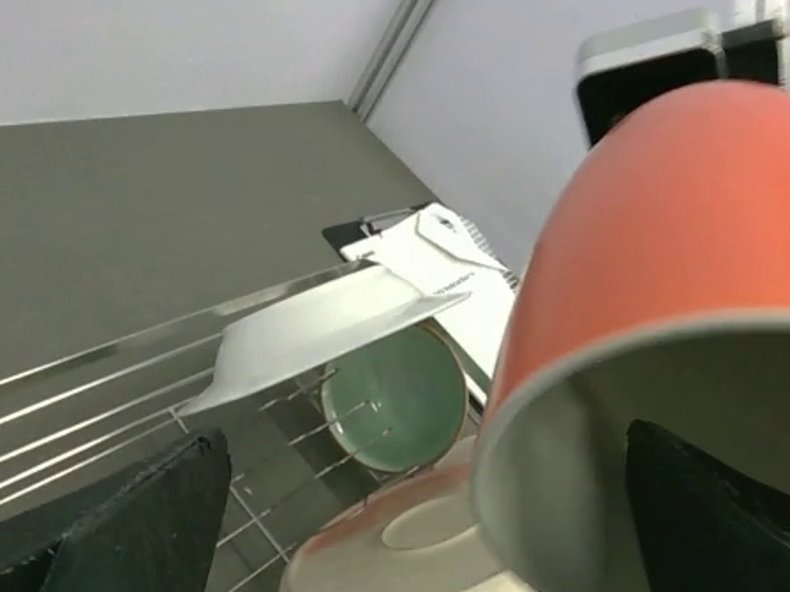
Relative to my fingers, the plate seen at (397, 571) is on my left.
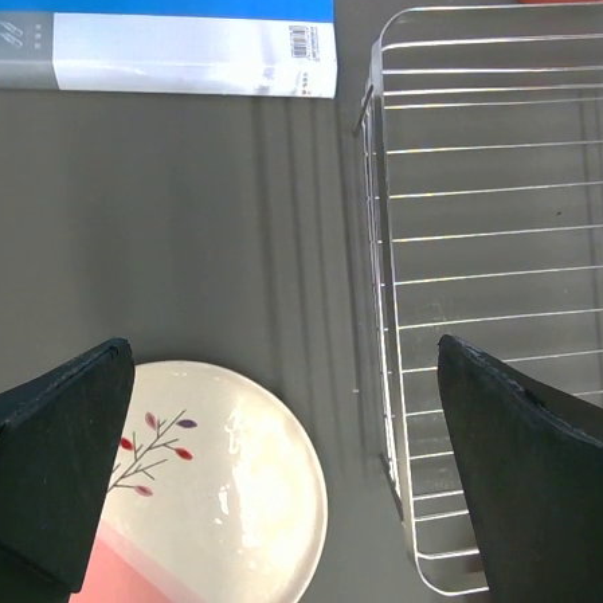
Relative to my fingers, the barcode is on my right.
